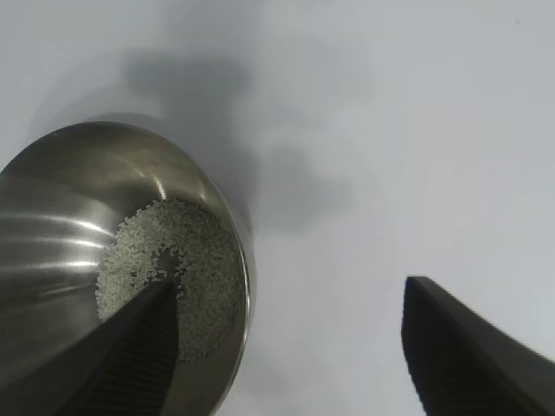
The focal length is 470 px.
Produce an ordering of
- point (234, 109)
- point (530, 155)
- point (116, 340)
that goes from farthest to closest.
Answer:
point (234, 109) → point (530, 155) → point (116, 340)

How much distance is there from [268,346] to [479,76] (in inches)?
9.55

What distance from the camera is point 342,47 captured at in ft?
1.15

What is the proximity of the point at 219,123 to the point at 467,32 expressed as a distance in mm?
193

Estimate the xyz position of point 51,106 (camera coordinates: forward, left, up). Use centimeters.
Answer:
(40.4, 19.4, 8.8)

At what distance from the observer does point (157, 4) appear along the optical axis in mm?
392

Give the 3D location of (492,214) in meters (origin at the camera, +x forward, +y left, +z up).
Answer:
(0.314, -0.144, -0.004)

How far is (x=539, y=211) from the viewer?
0.31 metres

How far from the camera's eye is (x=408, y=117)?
1.093 feet

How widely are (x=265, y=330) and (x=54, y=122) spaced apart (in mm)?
251

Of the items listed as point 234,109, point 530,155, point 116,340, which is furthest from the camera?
point 234,109

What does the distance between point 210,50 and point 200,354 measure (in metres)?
0.23

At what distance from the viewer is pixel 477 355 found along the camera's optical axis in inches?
3.23

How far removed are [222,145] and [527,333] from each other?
0.25 metres

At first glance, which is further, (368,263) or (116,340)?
(368,263)

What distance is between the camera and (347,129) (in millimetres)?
343

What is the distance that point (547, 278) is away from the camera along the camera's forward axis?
0.30m

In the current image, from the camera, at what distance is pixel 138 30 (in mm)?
393

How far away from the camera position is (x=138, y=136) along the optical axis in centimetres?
29.3

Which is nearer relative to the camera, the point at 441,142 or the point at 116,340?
the point at 116,340

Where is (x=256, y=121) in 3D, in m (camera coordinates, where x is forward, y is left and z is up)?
(0.360, 0.016, 0.067)

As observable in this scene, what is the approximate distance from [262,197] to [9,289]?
180 mm
